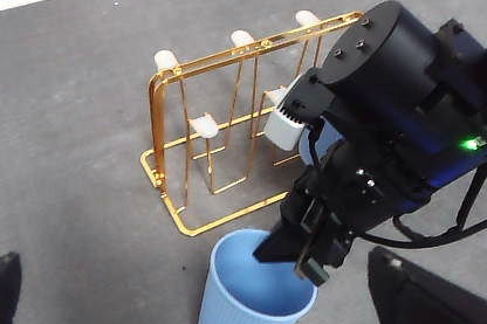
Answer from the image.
| the held cup left or right of hand | Right |
| approach-axis distance from the jaw tips to the held cup | 19.0 cm |
| required vertical gripper shift to the held cup, wrist frame | 15.8 cm down |
